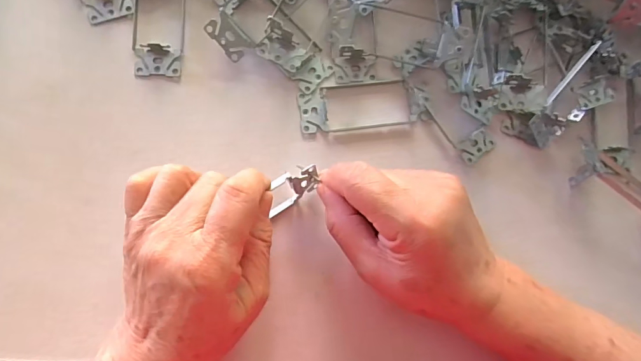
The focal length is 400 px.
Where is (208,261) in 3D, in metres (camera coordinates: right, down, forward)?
(-0.060, 0.044, 0.218)

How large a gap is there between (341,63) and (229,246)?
17.3 cm

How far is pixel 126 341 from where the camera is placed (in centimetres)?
24.0

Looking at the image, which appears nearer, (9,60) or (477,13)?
(9,60)

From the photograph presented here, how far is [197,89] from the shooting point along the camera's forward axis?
0.994 ft

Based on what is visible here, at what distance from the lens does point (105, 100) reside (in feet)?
0.956

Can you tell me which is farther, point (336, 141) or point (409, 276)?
point (336, 141)

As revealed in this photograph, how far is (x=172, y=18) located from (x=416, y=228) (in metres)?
0.237

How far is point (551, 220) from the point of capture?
329mm

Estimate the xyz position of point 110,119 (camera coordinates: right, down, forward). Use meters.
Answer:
(-0.151, -0.044, 0.291)

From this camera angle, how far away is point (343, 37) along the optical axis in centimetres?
31.5

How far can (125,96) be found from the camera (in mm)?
295

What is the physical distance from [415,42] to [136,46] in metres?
0.217

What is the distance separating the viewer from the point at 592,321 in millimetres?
269

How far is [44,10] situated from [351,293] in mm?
305

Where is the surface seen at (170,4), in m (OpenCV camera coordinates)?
(-0.113, -0.133, 0.305)

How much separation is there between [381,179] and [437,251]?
2.02 inches

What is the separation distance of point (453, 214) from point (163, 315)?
0.175 m

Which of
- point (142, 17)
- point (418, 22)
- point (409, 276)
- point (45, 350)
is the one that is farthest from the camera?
point (418, 22)

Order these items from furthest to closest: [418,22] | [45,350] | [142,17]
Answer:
[418,22] → [142,17] → [45,350]

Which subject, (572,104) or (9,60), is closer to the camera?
(9,60)

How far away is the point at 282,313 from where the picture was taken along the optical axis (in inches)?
11.48

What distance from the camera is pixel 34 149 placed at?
28.1cm
